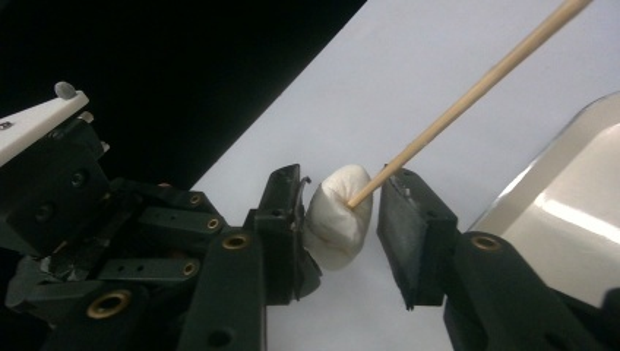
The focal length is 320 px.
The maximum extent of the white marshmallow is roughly 0.032 meters.
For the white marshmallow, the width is 0.017 meters.
